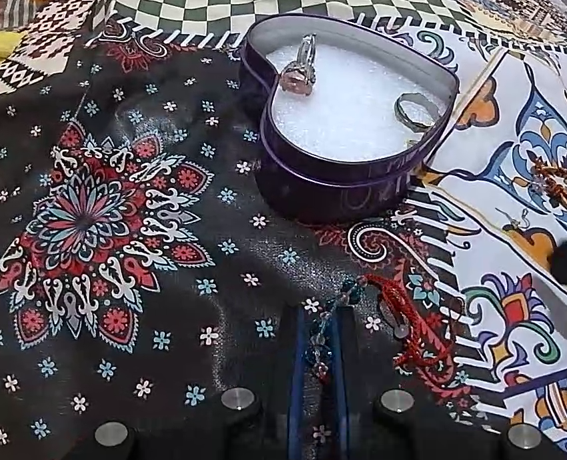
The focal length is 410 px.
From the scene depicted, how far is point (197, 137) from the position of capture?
0.574 feet

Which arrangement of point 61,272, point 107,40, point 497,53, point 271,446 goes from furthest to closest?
point 497,53 > point 107,40 > point 61,272 > point 271,446

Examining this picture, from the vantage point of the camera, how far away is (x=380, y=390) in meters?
0.085

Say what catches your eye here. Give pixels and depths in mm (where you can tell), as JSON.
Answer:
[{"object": "purple heart-shaped tin", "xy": [353, 188], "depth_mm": 140}, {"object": "stone ring", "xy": [299, 71]}, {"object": "plain ring", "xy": [415, 111]}, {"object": "patchwork bedspread", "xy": [519, 135], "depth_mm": 197}, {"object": "blue beaded bracelet", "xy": [319, 341]}, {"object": "red cord", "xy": [415, 322]}]

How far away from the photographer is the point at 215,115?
18.4 cm

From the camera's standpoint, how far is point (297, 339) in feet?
0.340

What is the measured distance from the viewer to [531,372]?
12.5cm

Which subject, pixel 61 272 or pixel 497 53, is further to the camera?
pixel 497 53

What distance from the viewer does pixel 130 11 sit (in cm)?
20.1

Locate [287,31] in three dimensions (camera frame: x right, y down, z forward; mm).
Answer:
(1, -94, 179)

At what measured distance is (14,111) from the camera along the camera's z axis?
17.5cm

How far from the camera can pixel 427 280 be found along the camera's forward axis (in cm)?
14.6

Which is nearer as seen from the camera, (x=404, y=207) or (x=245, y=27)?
(x=404, y=207)

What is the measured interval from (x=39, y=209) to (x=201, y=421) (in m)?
0.107

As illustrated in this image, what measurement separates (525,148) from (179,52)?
0.652 feet

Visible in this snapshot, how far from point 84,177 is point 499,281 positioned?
0.170 meters

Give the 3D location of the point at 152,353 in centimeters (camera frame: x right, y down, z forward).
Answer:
(-4.1, 3.8, 12.0)

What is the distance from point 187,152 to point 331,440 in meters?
0.125
